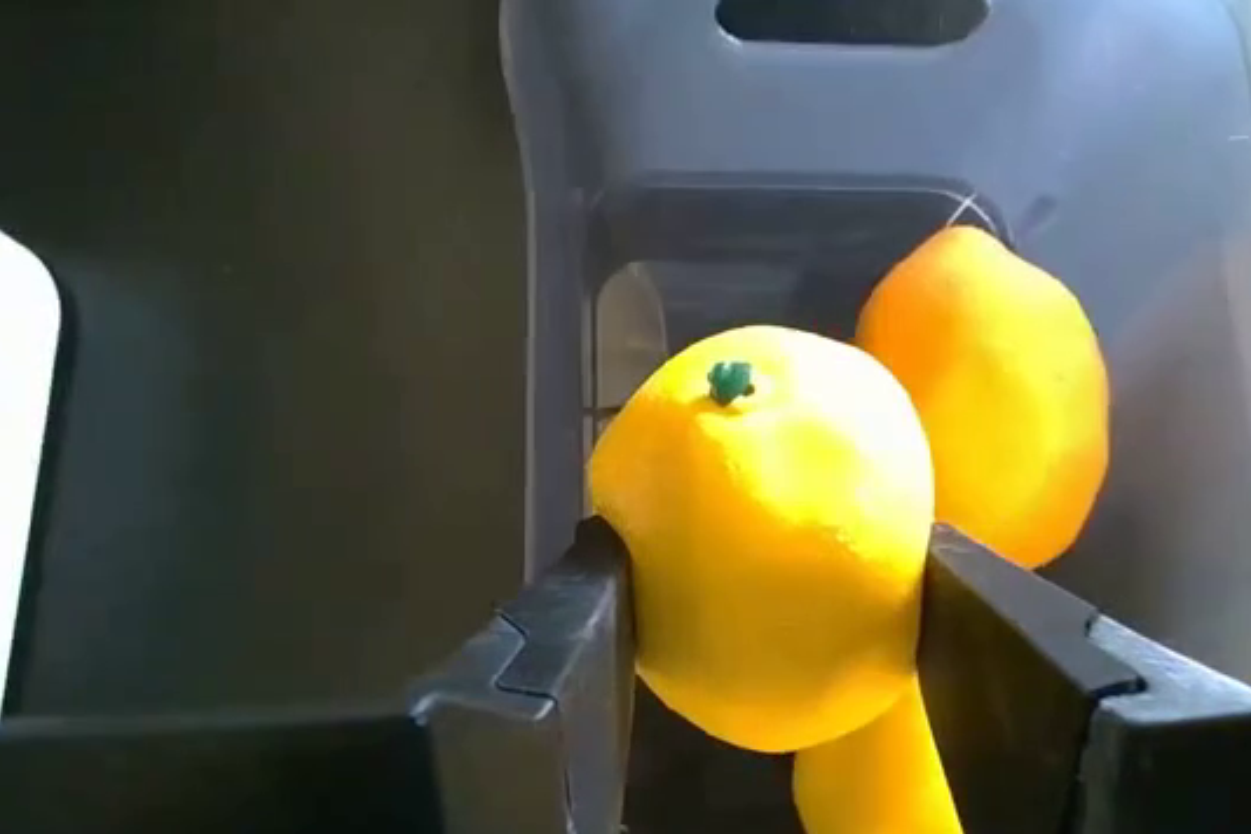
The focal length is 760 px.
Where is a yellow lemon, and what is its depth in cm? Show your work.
Location: (760, 460)
Edge pixels: (723, 334), (829, 735)
Apparent span = √((829 − 723)² + (735 − 334)²) = 415 px
True span ≈ 5.4 cm
Depth = focal length × true span ÷ apparent span = 760 × 5.4 ÷ 415 = 9.9 cm
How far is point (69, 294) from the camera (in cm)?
19.5
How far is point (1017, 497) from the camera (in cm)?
15.2
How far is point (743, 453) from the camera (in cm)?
9.1
